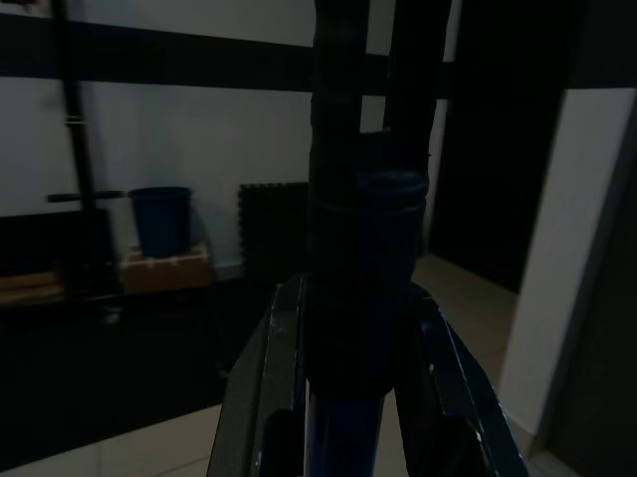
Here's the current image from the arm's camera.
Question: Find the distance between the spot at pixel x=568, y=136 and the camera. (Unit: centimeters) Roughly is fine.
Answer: 89

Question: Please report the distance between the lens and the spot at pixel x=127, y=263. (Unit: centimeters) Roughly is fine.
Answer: 140

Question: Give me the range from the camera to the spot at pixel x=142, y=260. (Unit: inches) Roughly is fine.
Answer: 56

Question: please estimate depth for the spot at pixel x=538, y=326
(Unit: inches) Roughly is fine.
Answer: 39

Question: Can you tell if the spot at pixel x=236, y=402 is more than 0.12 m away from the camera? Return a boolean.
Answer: False

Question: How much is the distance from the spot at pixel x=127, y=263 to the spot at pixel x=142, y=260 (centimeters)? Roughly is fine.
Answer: 5

